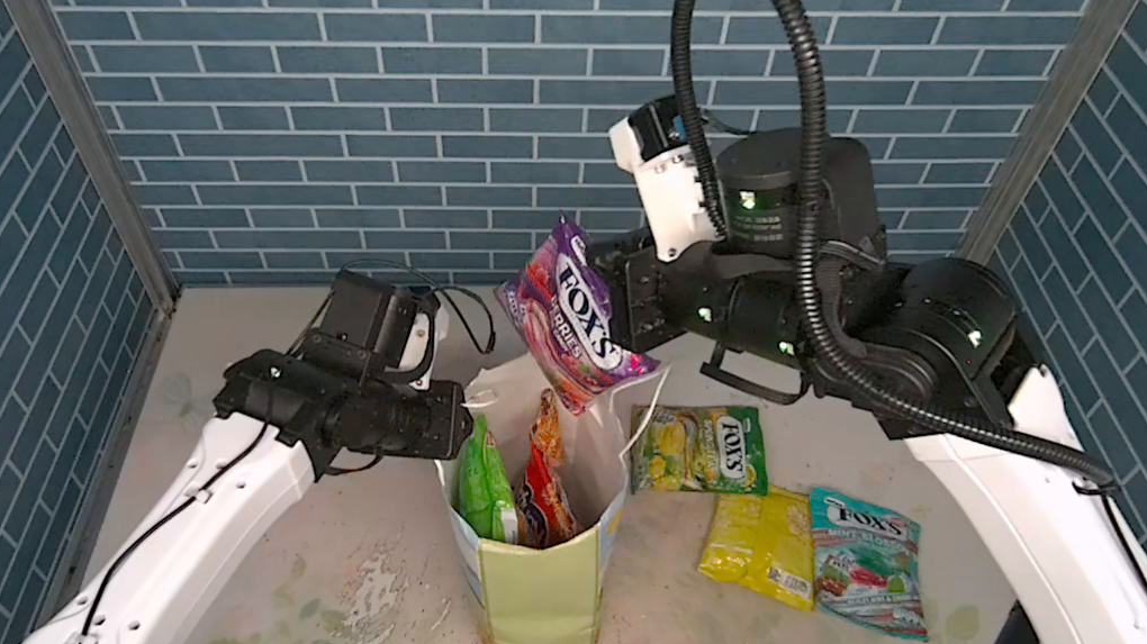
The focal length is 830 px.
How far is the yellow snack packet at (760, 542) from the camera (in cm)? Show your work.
Real size ≈ 12.6 cm
Edges: (704, 532), (817, 552)
Size in pixels = √((817 - 704)² + (552 - 532)²) = 115 px
Depth = focal length × real size / size in pixels = 830 × 12.6 / 115 = 90.9 cm
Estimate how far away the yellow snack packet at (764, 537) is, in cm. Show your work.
Real size ≈ 12.9 cm
Edges: (754, 589), (773, 485)
Size in pixels = √((773 - 754)² + (589 - 485)²) = 106 px
Depth = focal length × real size / size in pixels = 830 × 12.9 / 106 = 101.0 cm
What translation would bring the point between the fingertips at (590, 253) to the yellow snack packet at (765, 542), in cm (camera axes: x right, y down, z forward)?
22.4, 28.4, 34.2
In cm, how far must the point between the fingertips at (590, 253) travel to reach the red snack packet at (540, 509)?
34.4
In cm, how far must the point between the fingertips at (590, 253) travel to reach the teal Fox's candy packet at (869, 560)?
53.8
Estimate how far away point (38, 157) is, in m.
0.971
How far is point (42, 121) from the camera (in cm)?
97.5
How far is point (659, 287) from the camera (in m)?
0.508
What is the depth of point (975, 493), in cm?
41.6
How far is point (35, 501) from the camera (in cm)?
95.5
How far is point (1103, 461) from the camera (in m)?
0.956
